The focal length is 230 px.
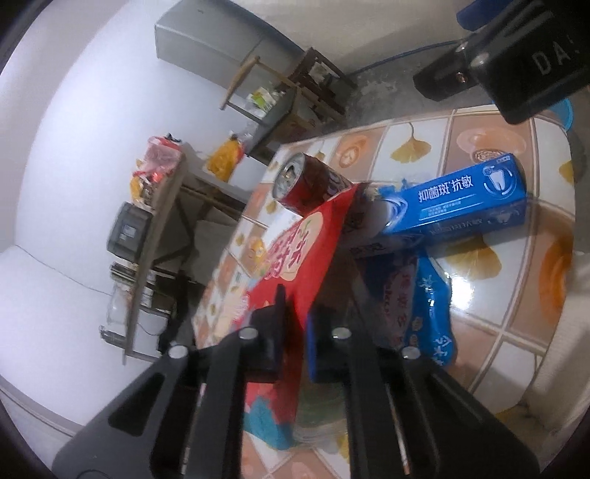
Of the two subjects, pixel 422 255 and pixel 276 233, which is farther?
pixel 276 233

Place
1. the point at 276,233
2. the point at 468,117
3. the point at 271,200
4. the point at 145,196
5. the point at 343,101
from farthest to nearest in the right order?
the point at 343,101, the point at 145,196, the point at 271,200, the point at 276,233, the point at 468,117

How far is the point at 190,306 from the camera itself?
1175mm

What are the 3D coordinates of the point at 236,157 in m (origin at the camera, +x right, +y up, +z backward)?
(-0.512, 0.668, -1.839)

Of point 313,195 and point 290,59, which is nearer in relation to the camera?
point 313,195

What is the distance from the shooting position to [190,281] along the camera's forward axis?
136.8 centimetres

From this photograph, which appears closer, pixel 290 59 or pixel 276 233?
pixel 276 233

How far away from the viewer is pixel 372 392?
5.1cm

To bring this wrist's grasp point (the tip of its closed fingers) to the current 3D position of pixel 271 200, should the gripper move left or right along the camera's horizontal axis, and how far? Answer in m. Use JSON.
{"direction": "left", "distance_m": 0.054}

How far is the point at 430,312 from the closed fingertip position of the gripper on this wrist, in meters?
0.104

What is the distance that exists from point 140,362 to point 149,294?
59.4 cm

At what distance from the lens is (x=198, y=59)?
4.575ft

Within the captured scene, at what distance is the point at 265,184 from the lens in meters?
0.551

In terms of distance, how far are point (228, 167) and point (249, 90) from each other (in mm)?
786

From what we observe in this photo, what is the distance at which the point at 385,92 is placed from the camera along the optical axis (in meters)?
1.052

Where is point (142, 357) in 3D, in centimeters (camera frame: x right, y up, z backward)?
(-89.2, -71.1, -94.9)

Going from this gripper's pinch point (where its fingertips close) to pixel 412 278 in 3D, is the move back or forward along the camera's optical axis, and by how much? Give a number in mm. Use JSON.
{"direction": "forward", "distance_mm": 35}

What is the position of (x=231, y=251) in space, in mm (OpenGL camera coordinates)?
(-169, -42, -575)

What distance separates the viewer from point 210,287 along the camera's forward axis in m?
0.621

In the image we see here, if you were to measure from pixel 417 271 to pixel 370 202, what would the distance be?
70 millimetres

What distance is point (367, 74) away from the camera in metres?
1.267

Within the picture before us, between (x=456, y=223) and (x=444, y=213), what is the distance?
0.045 ft

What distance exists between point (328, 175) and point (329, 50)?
5.557ft

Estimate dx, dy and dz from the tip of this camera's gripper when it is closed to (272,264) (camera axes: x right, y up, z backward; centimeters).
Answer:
(-1.9, 1.1, -5.1)

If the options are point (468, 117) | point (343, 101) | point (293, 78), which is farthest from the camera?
point (343, 101)

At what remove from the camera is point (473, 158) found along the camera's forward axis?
15.3cm

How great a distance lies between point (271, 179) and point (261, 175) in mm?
1334
